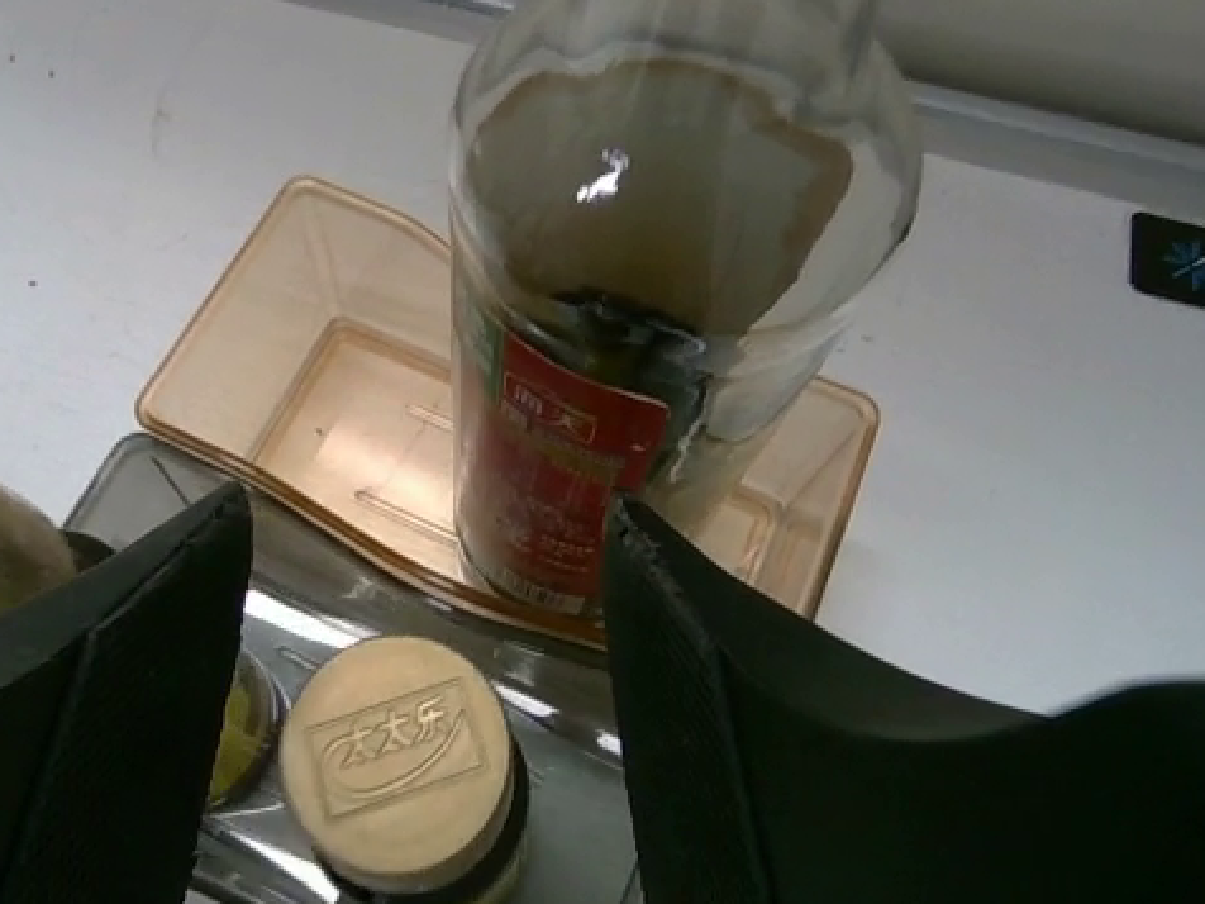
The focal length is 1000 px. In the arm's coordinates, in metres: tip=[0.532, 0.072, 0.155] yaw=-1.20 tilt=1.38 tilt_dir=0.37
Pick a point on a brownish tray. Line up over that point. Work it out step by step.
Brownish tray: at (307, 378)
Where the gripper would land: (448, 697)
Offset right in the picture ≈ -0.045 m
Offset up in the picture ≈ 0.096 m
Picture right, in the arm's axes = (cos(yaw), sin(yaw)) = (cos(-1.20), sin(-1.20)) = (0.362, -0.932)
Picture up, in the arm's axes = (-sin(yaw), cos(yaw)) = (0.932, 0.362)
Move = offset right × picture right + offset up × picture up = -0.045 × (0.362, -0.932) + 0.096 × (0.932, 0.362) = (0.073, 0.077) m
Target = tip + move = (0.532, 0.072) + (0.073, 0.077) = (0.605, 0.149) m
Distance to move = √(0.073² + 0.077²) = 0.106 m
Lined up before the move (within 0.02 m)? 0.106 ≥ 0.02, so no
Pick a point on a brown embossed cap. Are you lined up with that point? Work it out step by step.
Brown embossed cap: at (398, 750)
Where the gripper would land: (448, 697)
Offset right in the picture ≈ -0.002 m
Offset up in the picture ≈ -0.038 m
Picture right, in the arm's axes = (cos(yaw), sin(yaw)) = (cos(-1.20), sin(-1.20)) = (0.362, -0.932)
Picture up, in the arm's axes = (-sin(yaw), cos(yaw)) = (0.932, 0.362)
Move = offset right × picture right + offset up × picture up = -0.002 × (0.362, -0.932) + (-0.038) × (0.932, 0.362) = (-0.036, -0.012) m
Target = tip + move = (0.532, 0.072) + (-0.036, -0.012) = (0.496, 0.060) m
Distance to move = √((-0.036)² + (-0.012)²) = 0.038 m
Lined up (within 0.02 m)? 0.038 ≥ 0.02, so no
